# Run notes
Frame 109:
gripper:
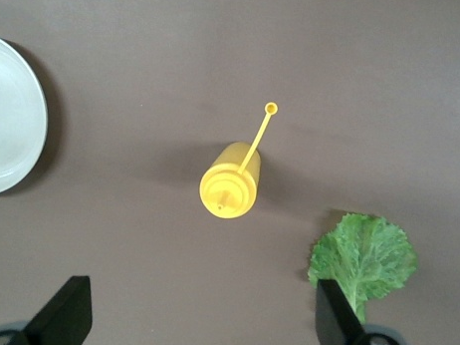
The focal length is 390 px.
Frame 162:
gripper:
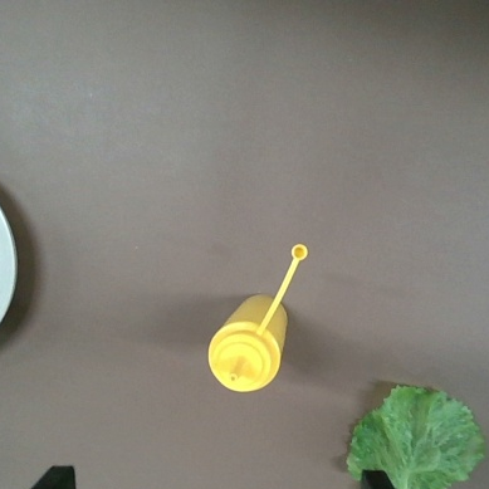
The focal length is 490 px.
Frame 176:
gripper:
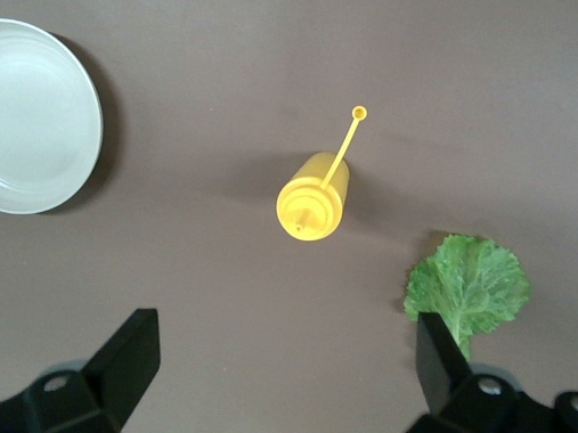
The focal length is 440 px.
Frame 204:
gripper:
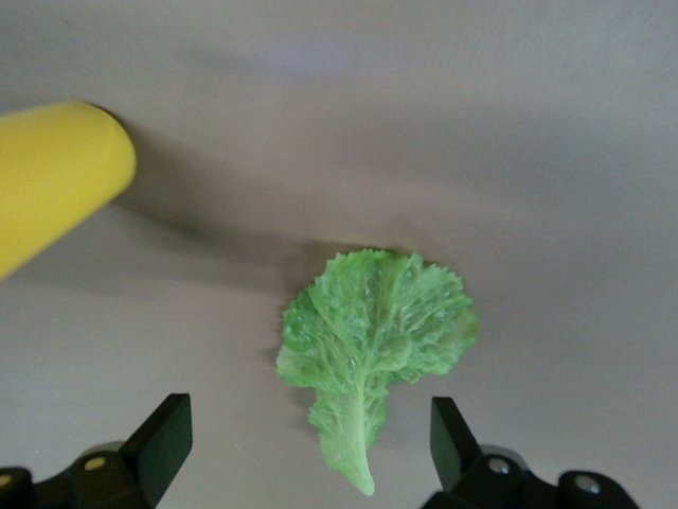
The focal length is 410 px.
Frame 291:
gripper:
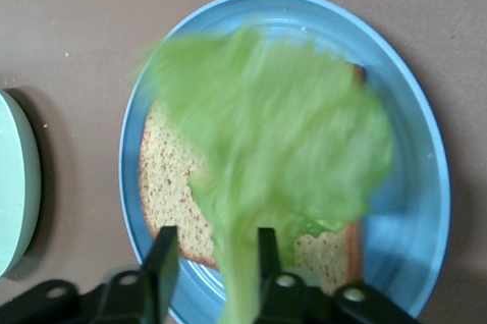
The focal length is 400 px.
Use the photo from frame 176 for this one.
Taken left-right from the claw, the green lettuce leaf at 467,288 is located 0.160 m right.
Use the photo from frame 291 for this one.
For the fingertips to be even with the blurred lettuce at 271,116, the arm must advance 0.028 m.
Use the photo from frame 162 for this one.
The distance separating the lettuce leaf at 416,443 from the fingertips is 0.325 m.
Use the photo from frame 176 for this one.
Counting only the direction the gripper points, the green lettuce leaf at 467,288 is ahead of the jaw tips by 0.263 m.
